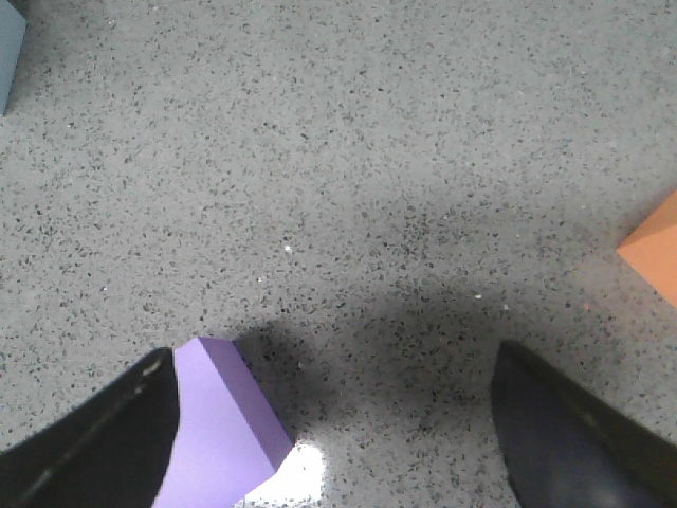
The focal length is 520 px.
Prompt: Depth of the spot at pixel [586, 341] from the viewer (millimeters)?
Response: The depth is 256 millimeters.

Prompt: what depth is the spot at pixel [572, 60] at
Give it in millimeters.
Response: The depth is 290 millimeters.

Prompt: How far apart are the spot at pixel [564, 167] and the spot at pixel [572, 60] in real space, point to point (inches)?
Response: Best guess: 2.5 inches.

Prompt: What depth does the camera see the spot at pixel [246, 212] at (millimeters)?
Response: It's 274 millimeters away.

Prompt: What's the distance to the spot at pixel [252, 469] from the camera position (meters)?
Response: About 0.190 meters from the camera.

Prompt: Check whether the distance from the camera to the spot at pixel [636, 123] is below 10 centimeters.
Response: No

